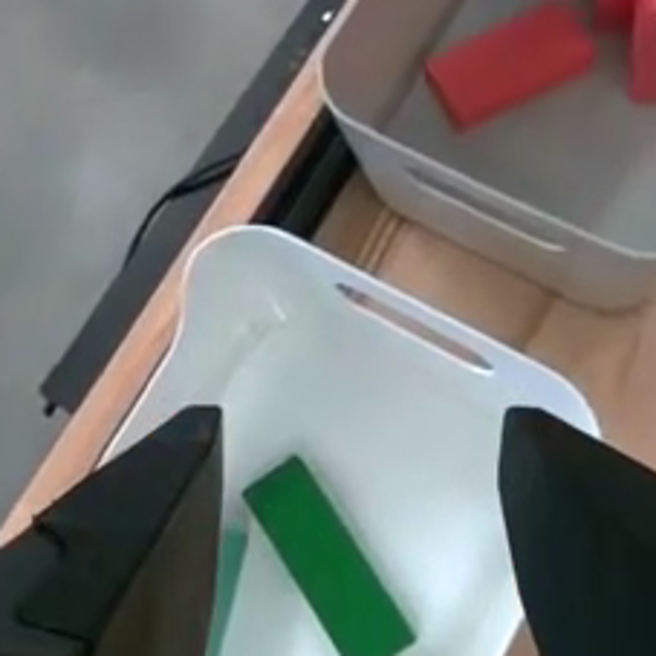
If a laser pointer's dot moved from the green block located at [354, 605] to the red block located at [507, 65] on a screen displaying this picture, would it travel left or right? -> right
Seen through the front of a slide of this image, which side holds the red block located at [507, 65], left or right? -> right
